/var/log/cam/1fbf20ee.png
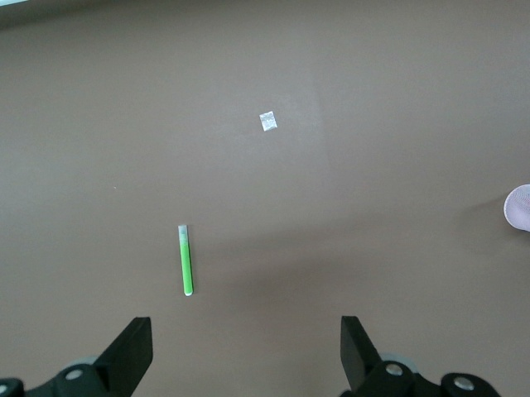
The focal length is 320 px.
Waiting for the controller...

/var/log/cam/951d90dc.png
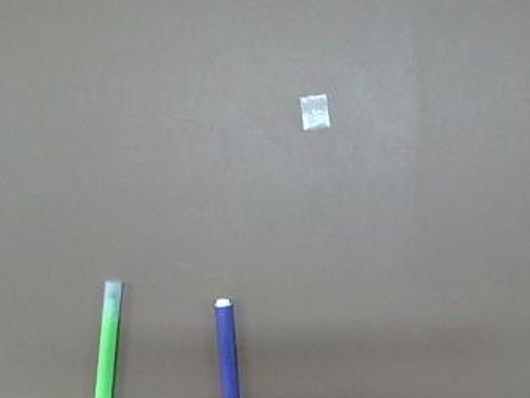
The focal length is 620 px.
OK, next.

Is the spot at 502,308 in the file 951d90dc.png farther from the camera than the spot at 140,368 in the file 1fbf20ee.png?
Yes.
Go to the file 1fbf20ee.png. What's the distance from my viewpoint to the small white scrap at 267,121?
Approximately 56.4 cm.
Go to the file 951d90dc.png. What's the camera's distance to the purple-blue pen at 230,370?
Approximately 55.9 cm.
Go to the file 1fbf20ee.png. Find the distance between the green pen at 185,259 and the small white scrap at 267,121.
Approximately 29.2 cm.
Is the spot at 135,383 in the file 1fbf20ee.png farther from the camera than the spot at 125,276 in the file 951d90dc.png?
No.
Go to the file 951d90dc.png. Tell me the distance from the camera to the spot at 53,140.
Approximately 58.8 cm.
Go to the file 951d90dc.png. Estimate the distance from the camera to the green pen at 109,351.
Approximately 57.1 cm.
